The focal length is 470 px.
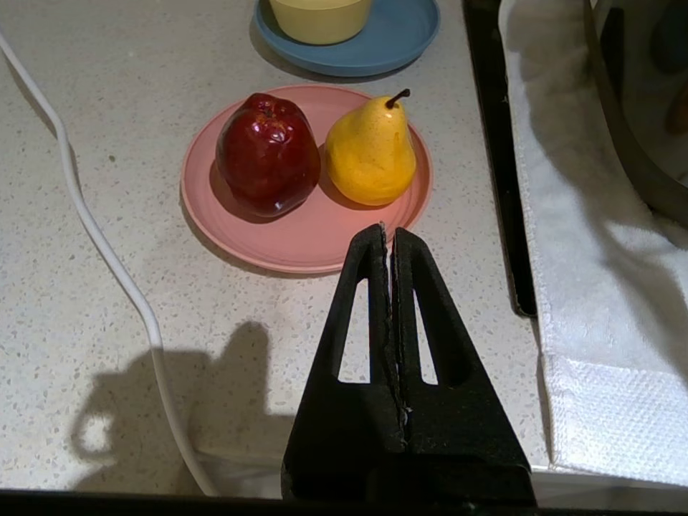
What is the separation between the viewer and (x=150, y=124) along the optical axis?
0.394 m

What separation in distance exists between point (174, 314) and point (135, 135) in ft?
0.580

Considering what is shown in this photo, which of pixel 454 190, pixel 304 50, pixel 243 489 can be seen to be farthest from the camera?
pixel 304 50

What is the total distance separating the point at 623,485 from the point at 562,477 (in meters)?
0.035

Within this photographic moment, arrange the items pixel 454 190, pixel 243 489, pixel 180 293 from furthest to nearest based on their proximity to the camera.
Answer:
pixel 454 190 → pixel 180 293 → pixel 243 489

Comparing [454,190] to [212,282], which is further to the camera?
[454,190]

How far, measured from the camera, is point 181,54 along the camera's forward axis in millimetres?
446

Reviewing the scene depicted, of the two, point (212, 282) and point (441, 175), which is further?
point (441, 175)

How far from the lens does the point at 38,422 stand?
26.2 cm

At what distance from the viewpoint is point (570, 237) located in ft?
1.128

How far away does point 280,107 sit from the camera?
292 mm

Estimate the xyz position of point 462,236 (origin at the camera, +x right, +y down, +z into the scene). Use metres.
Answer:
(0.087, -0.016, 0.346)

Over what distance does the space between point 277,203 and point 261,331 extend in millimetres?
85

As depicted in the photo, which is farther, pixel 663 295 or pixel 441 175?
pixel 441 175

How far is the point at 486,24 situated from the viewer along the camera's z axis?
0.497 metres

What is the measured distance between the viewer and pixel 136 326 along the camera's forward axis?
0.296m

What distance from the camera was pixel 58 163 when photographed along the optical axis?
36.8cm

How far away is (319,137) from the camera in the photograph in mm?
387

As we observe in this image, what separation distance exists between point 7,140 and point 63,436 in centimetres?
26.2

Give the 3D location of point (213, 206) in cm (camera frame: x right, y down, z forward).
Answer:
(-9.6, -3.8, 34.2)

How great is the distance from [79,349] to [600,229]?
0.372 m

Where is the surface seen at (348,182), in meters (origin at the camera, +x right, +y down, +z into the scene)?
(0.003, -0.054, 0.336)
